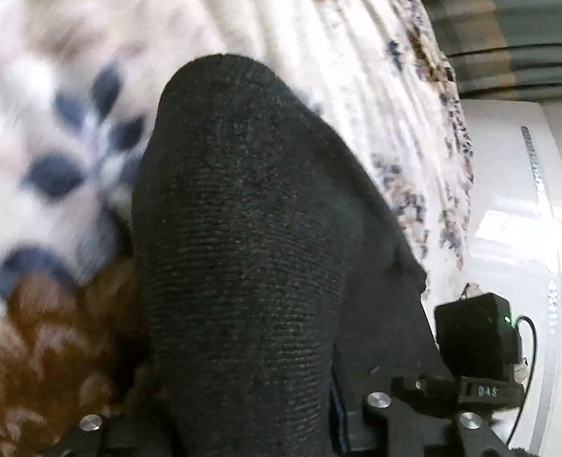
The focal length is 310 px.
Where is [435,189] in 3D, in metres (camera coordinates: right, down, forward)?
(0.264, -0.072, 0.474)

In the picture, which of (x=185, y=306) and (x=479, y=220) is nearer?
(x=185, y=306)

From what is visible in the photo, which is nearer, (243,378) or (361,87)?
(243,378)

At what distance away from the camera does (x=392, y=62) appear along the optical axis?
38.7 cm

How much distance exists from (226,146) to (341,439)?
0.080 metres

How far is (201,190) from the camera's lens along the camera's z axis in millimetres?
64

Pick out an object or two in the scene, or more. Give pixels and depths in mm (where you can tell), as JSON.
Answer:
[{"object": "black knit sock", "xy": [246, 282], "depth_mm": 62}, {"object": "floral fleece blanket", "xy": [1, 132]}]

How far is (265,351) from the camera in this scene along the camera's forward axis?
6.0cm

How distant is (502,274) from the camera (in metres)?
0.762

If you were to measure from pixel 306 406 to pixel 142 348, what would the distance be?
0.072 meters

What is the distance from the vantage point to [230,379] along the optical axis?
0.057 metres

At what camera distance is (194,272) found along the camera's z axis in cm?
6.1

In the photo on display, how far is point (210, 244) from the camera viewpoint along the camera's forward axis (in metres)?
0.062

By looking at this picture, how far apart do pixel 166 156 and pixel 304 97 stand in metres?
0.166

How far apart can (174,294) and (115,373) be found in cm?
6.4

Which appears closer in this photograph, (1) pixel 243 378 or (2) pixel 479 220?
(1) pixel 243 378

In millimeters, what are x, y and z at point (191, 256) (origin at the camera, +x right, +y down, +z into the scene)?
(-18, 6, 61)

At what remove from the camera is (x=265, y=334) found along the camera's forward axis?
2.40 inches
